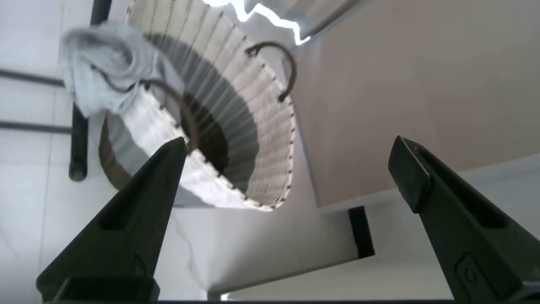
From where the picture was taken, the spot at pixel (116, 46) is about 38 cm away.
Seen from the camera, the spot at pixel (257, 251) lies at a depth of 104 cm.
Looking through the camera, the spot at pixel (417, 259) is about 113 cm away.
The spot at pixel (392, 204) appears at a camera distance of 124 cm.
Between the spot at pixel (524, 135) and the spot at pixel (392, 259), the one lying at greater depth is the spot at pixel (392, 259).
